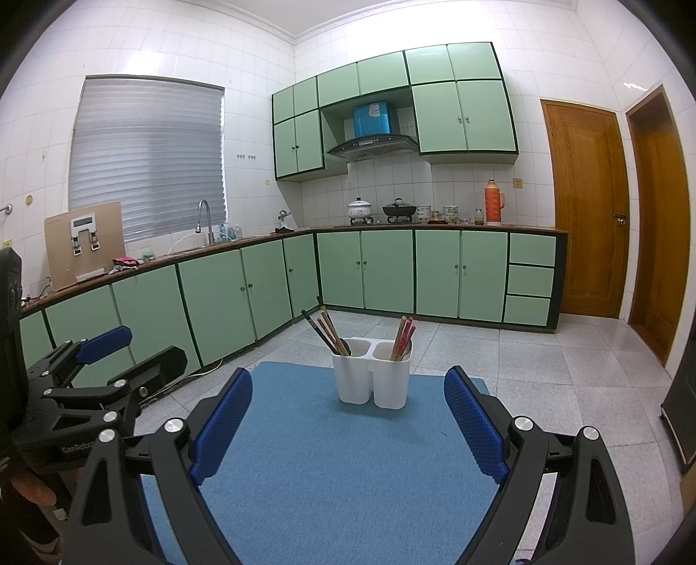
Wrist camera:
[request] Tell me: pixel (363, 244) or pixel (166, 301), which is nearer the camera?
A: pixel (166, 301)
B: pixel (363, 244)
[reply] A: pixel (166, 301)
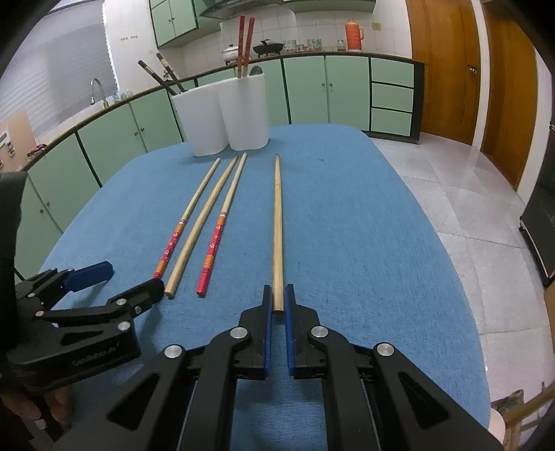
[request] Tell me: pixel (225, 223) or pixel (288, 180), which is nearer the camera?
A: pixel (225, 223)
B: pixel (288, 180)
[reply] A: pixel (225, 223)
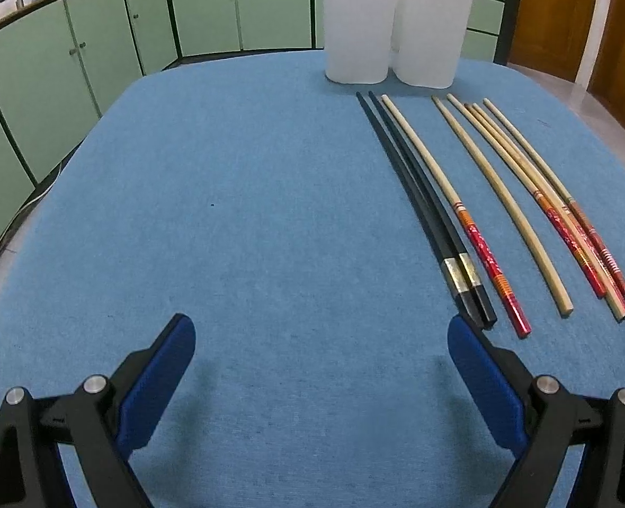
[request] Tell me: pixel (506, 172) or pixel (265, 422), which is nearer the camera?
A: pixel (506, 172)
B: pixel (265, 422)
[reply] B: pixel (265, 422)
